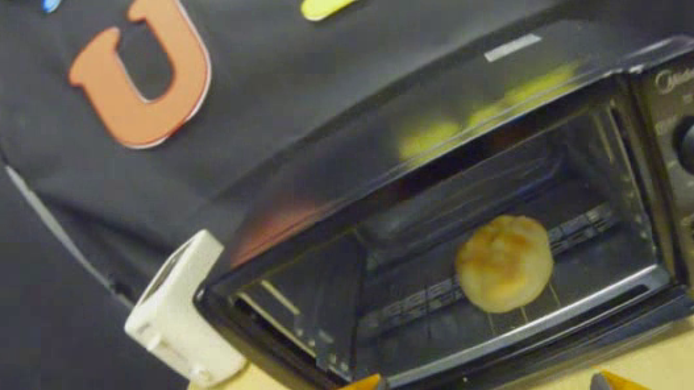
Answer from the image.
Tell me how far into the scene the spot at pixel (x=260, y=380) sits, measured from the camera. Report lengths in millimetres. Estimated at 494 mm.
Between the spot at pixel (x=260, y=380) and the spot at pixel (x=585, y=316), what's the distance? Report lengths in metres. Looks like 0.418 m.
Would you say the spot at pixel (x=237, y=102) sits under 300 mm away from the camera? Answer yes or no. No.
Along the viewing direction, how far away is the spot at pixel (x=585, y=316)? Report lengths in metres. Close to 0.242 m.
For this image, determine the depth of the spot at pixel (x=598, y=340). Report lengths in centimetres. 23.3 cm or so.
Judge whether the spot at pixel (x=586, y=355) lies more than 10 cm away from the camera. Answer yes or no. Yes.
